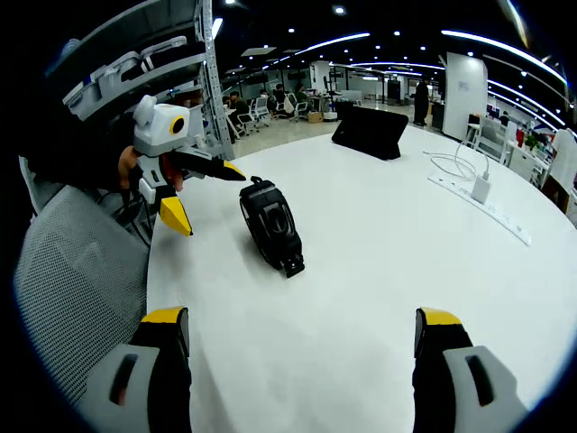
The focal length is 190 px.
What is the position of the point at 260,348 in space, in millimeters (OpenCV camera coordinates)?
(-33, 118, 148)

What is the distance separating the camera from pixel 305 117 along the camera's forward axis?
15.424 ft

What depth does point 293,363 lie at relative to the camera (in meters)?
0.134

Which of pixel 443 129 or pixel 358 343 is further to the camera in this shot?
pixel 443 129

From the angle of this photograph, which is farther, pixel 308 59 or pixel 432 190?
pixel 308 59

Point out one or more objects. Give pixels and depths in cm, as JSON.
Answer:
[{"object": "tape measure", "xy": [271, 226], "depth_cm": 19.3}]

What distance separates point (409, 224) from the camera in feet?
0.829

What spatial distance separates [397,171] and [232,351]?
45.1 cm

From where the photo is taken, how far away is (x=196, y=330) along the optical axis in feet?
0.532

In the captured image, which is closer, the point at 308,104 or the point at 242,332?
the point at 242,332

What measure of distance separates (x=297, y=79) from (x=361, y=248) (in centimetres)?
708.2

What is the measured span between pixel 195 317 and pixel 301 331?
0.120 metres

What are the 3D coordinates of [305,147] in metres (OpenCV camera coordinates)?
(0.030, -0.234, 0.570)

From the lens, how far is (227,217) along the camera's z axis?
1.043 ft

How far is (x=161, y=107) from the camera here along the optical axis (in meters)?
0.167

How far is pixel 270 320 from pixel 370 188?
284 millimetres

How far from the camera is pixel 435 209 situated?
0.888ft

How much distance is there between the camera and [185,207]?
0.369 metres
